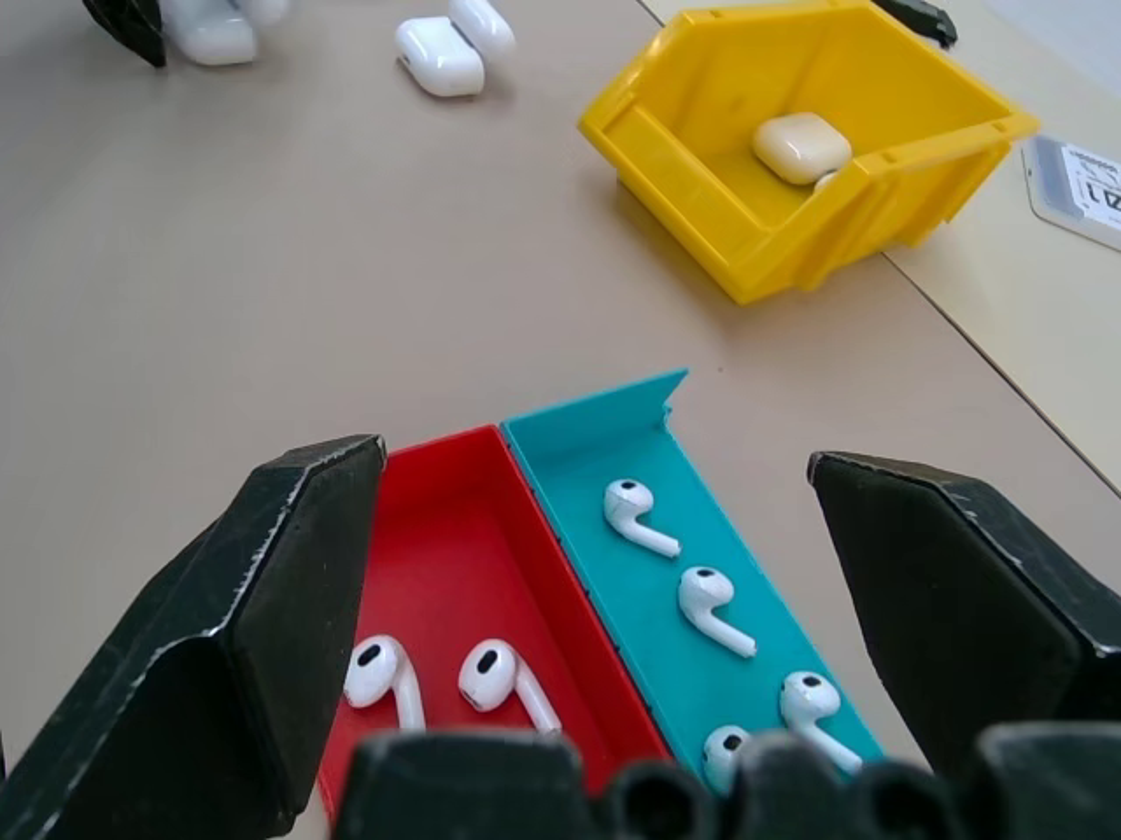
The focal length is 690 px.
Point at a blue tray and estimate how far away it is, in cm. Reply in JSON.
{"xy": [582, 445], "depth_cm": 23.1}
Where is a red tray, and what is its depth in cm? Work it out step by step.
Position in the image: (468, 567)
Opposite edges: (416, 665), (577, 580)
Span in pixels = √((577 − 416)² + (665 − 580)²) = 182 px
True span ≈ 5.0 cm
Distance = focal length × true span ÷ span in pixels = 690 × 5.0 ÷ 182 = 19.0 cm
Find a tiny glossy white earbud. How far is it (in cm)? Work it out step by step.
Position in the image: (706, 590)
Opposite edges: (695, 568), (726, 646)
Span in pixels = √((726 − 695)² + (646 − 568)²) = 84 px
True span ≈ 2.4 cm
Distance = focal length × true span ÷ span in pixels = 690 × 2.4 ÷ 84 = 19.7 cm
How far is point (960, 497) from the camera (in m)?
0.07
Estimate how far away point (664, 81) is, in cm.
30.4
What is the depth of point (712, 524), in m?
0.23
